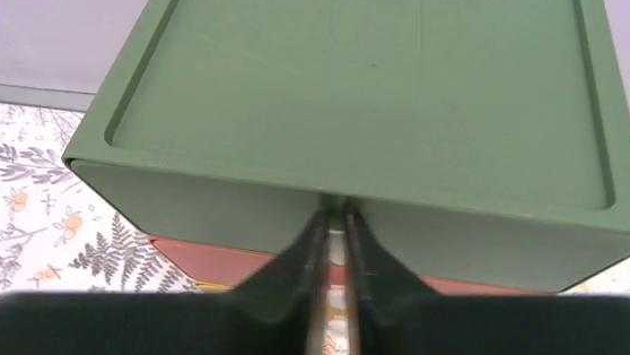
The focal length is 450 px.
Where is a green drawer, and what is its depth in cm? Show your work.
Location: (396, 48)
Edge pixels: (101, 88), (622, 88)
Size in the image = 622 − 101 = 521 px
Real size ≈ 18.2 cm
Depth = focal length × real size / size in the image = 450 × 18.2 / 521 = 15.7 cm
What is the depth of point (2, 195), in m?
0.385
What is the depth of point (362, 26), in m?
0.171
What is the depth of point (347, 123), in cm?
15.1
